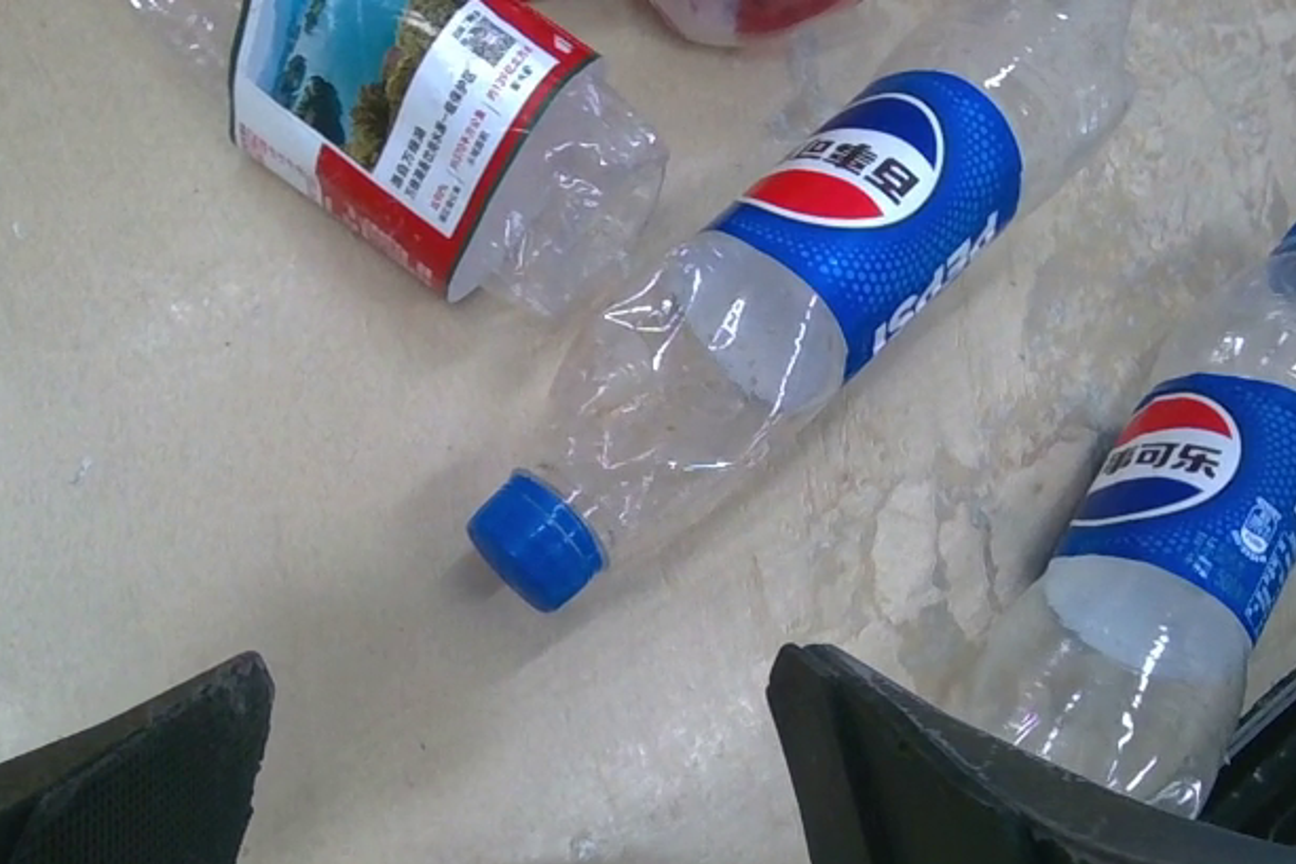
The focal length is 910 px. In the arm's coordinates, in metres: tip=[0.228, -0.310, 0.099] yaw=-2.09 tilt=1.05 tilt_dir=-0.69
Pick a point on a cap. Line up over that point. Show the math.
Cap: at (531, 537)
Spot straight below the gripper: (453, 670)
Error right in the image ≈ 0.010 m
Error up in the image ≈ 0.027 m
Image right, in the arm's axes = (cos(yaw), sin(yaw)) = (cos(-2.09), sin(-2.09)) = (-0.496, -0.868)
Image up, in the arm's axes = (-sin(yaw), cos(yaw)) = (0.868, -0.496)
Move = error right × image right + error up × image up = 0.010 × (-0.496, -0.868) + 0.027 × (0.868, -0.496) = (0.018, -0.022) m
Goal = tip + move = (0.228, -0.310) + (0.018, -0.022) = (0.246, -0.332) m
Length of the move = √(0.018² + (-0.022)²) = 0.028 m
Lined up before the move (within 0.02 m)? 0.028 ≥ 0.02, so no
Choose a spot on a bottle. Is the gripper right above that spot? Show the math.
Bottle: at (700, 370)
Spot straight below the gripper: (453, 670)
Error right in the image ≈ 0.048 m
Error up in the image ≈ 0.068 m
Image right, in the arm's axes = (cos(yaw), sin(yaw)) = (cos(-2.09), sin(-2.09)) = (-0.496, -0.868)
Image up, in the arm's axes = (-sin(yaw), cos(yaw)) = (0.868, -0.496)
Move = error right × image right + error up × image up = 0.048 × (-0.496, -0.868) + 0.068 × (0.868, -0.496) = (0.035, -0.075) m
Goal = tip + move = (0.228, -0.310) + (0.035, -0.075) = (0.263, -0.385) m
Length of the move = √(0.035² + (-0.075)²) = 0.083 m
Lined up (within 0.02 m)? 0.083 ≥ 0.02, so no
